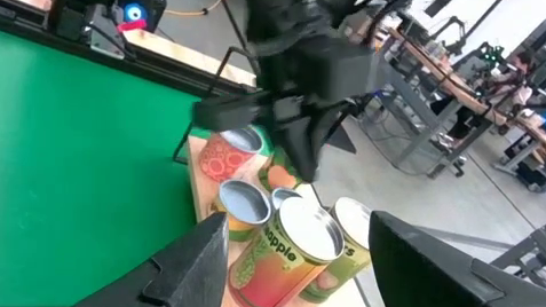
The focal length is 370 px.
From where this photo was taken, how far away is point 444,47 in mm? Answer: 3698
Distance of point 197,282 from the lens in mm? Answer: 72
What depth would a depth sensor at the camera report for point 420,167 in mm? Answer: 3694
